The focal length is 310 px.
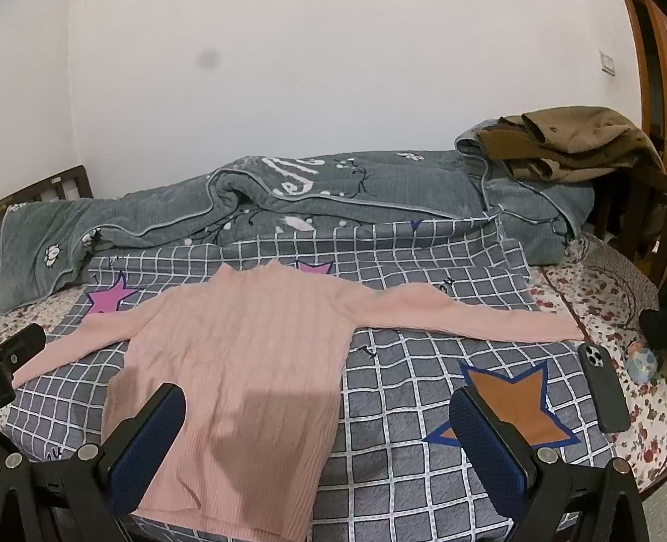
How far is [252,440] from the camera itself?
0.29m

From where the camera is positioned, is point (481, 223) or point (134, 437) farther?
point (481, 223)

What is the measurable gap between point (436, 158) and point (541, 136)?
377mm

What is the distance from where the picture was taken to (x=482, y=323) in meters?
0.43

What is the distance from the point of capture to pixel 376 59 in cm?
83.6

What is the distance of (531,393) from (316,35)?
42.88 inches

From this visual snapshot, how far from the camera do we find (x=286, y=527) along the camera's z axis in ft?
0.68

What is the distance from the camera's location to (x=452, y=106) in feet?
2.90

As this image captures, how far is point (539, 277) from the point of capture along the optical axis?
585 mm

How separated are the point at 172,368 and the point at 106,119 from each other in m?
1.18

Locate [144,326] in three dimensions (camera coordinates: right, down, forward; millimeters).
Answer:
(-336, 92, 474)

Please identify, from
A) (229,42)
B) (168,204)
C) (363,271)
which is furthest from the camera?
(229,42)

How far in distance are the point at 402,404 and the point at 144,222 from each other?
74.0 cm

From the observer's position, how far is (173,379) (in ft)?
1.15

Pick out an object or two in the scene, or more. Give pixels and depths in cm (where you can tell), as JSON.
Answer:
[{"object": "checked cloth", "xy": [412, 458], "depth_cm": 26.8}, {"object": "dark phone", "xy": [603, 388]}, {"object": "small blue toy", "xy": [641, 363]}]

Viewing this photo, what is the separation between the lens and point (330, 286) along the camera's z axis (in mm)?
569

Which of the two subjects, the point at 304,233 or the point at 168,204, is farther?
the point at 168,204

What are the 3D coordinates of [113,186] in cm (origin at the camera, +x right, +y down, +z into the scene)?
(-93.6, -39.0, 106.6)
